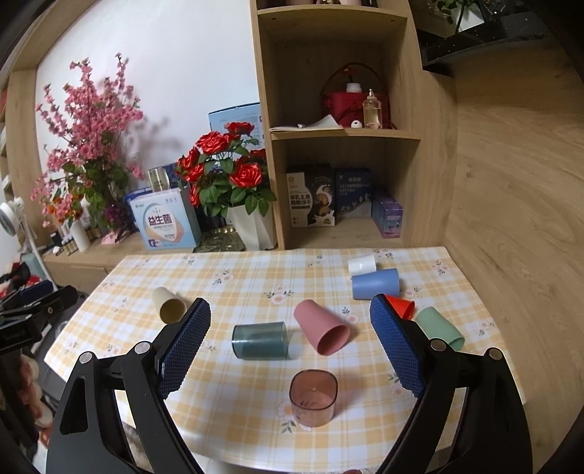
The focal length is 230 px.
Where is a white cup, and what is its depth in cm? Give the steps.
Location: (362, 265)
Edges: (348, 267), (376, 262)
Apparent size = √((376 − 348)² + (267 − 262)²) = 28 px
Actual size ≈ 6.9 cm
Distance = focal length × actual size ÷ apparent size = 230 × 6.9 ÷ 28 = 56.7 cm
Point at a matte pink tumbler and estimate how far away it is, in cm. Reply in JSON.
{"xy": [321, 332], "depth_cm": 35.0}
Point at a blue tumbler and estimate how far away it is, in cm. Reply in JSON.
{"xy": [376, 283], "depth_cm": 45.3}
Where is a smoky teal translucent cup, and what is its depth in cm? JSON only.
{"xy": [260, 341], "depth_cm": 35.2}
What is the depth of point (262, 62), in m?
0.43
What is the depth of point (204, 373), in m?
0.35
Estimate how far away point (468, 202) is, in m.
0.47
